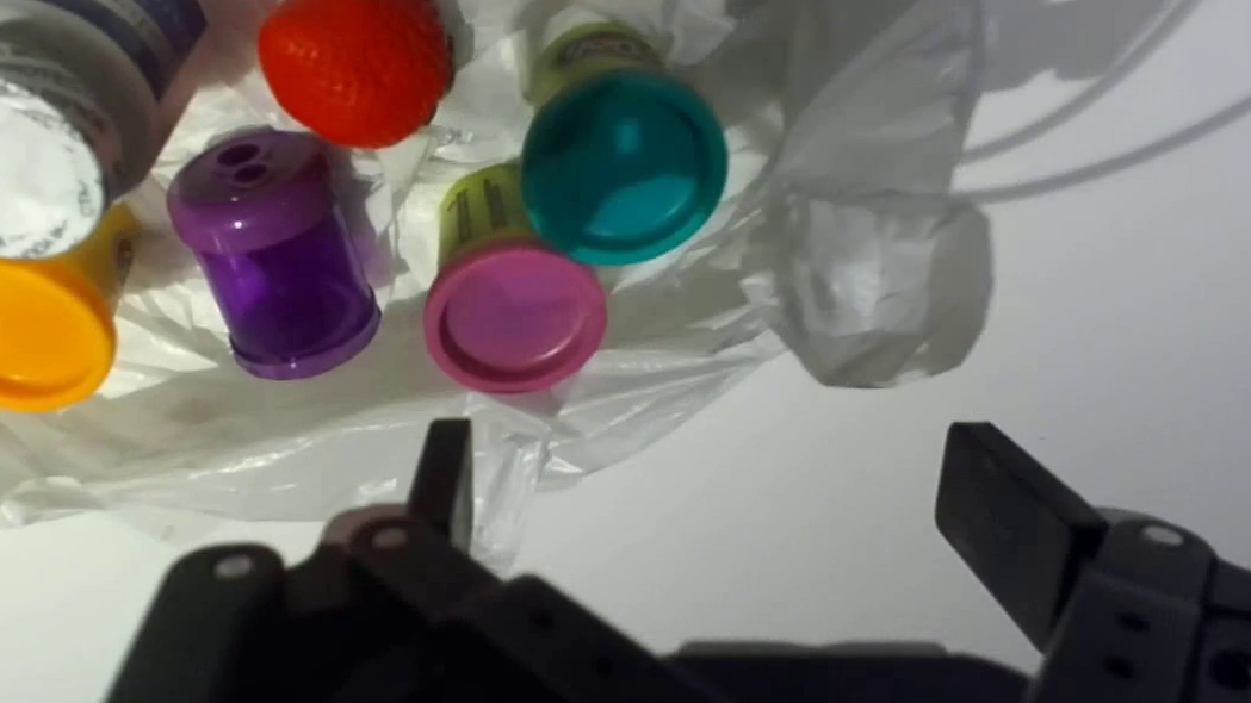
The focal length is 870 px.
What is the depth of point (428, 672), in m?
0.100
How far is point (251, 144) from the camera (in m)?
0.240
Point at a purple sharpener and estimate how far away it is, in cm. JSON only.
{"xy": [279, 266], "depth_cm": 23.8}
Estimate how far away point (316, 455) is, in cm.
27.0
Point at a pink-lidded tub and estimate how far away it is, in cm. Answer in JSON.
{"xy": [515, 319], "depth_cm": 23.2}
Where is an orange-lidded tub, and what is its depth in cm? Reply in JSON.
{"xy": [11, 331], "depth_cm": 23.0}
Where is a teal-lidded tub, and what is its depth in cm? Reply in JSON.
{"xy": [625, 168], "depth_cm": 21.1}
